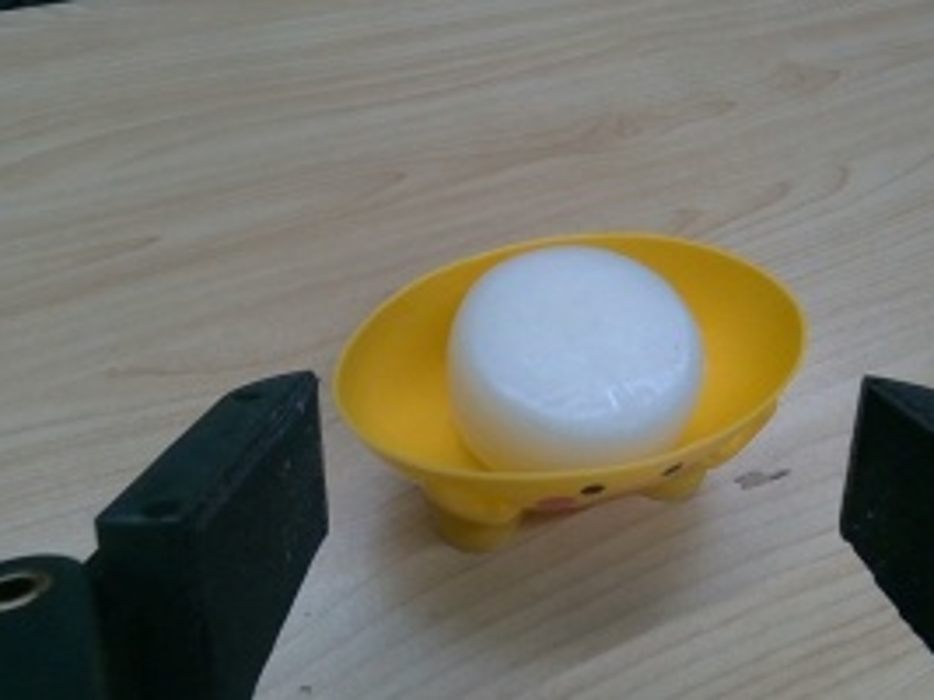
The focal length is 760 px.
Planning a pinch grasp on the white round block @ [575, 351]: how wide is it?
6.3 centimetres

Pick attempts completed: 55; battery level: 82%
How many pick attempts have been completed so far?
55 pick attempts

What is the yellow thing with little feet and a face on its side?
a small yellow dish

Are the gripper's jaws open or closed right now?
open

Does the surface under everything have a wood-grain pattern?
Yes, the surface has a light wood-grain pattern.

